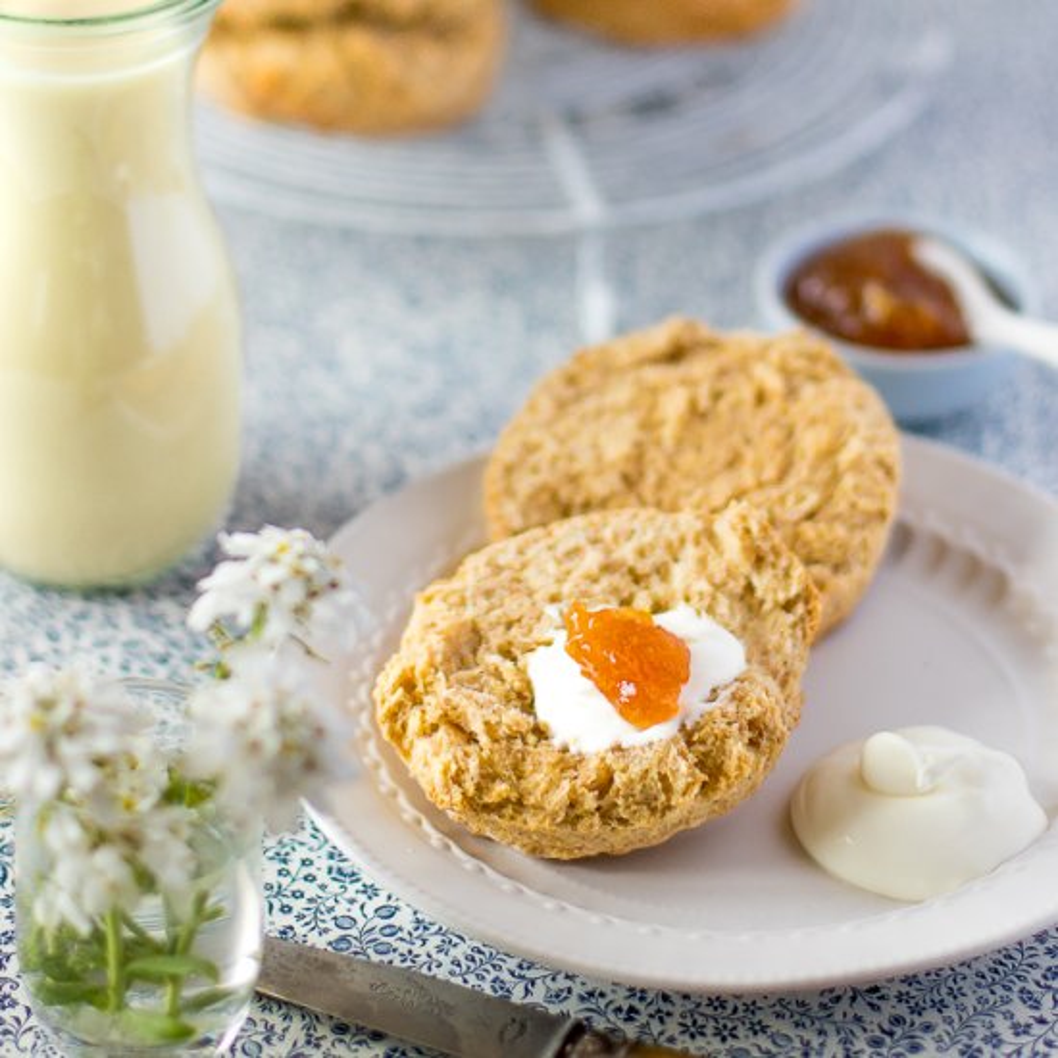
For the small glass bowl at pixel (903, 370) and the scone at pixel (495, 701), whose distance to the camera is larger? In terms of distance to the camera, between the small glass bowl at pixel (903, 370) and the scone at pixel (495, 701) the larger belongs to the small glass bowl.
Say which is nearer to the lens: the white flower at pixel (266, 737) or the jam drip. Of the white flower at pixel (266, 737) and the jam drip, the camera is closer to the white flower.
Say the depth of the spot at (514, 868). Measured from the camera, the spot at (514, 868) is 0.404 m away.
Give me the range from the camera to the white cream dollop at pixel (914, 812). The distance between the lens and the white cream dollop at pixel (914, 812) is 0.405 m.
